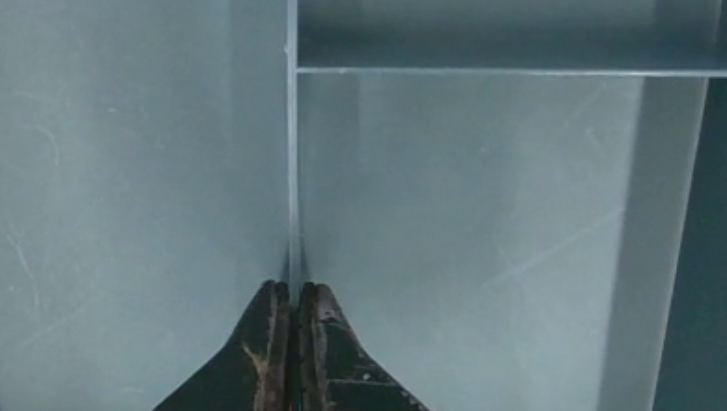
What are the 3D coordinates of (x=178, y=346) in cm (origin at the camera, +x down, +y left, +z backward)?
(2.9, 3.8, -16.2)

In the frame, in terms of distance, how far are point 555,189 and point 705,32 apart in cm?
3.7

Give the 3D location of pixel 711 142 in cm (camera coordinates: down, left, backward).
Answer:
(-1.1, -6.2, -15.1)

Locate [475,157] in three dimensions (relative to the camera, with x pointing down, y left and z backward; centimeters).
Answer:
(-0.9, -2.0, -15.2)

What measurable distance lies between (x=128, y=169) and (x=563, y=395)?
9.8cm

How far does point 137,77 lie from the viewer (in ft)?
0.467

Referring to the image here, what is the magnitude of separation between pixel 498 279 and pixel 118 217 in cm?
7.4

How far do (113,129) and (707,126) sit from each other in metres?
0.108

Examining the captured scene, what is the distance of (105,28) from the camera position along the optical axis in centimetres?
13.9

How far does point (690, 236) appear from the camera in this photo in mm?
157

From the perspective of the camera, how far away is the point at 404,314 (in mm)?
163

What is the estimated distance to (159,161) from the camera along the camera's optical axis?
0.486 feet

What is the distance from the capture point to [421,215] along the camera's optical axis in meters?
0.156

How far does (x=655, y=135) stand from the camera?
15.2 centimetres

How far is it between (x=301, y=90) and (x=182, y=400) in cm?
7.0

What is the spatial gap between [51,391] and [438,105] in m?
0.098

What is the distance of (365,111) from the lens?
5.82 inches

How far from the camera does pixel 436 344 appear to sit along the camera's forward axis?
0.542 ft
